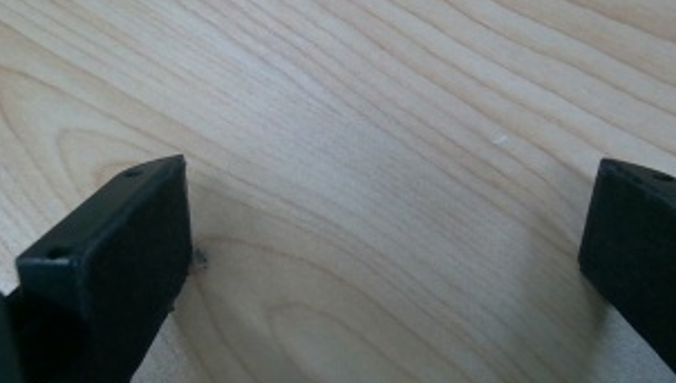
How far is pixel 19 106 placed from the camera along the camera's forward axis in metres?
0.119

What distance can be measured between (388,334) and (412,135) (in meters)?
0.046

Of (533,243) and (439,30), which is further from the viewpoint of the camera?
(439,30)

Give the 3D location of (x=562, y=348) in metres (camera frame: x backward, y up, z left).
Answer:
(-0.096, -0.030, -0.044)

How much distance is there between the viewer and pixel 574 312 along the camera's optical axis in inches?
3.88

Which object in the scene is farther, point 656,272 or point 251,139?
point 251,139

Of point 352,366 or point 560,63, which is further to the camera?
point 560,63

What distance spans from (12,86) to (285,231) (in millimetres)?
81

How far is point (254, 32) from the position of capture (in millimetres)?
128

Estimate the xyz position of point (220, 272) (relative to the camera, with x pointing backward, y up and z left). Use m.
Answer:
(-0.102, -0.017, 0.024)

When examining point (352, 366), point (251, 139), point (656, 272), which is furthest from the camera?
point (251, 139)

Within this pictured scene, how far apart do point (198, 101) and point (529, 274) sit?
8.6cm

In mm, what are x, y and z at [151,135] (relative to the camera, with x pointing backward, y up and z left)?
(-115, 13, 45)

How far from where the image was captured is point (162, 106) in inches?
4.67

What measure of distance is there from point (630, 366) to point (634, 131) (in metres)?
0.054

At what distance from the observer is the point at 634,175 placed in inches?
3.09

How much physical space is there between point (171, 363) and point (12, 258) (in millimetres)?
42

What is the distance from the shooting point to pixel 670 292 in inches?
2.78

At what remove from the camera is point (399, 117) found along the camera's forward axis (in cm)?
11.7

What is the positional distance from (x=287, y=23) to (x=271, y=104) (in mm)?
26

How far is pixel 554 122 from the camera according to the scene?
0.116 meters

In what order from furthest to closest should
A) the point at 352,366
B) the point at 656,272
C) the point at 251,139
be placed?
the point at 251,139, the point at 352,366, the point at 656,272

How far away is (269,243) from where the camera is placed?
105mm
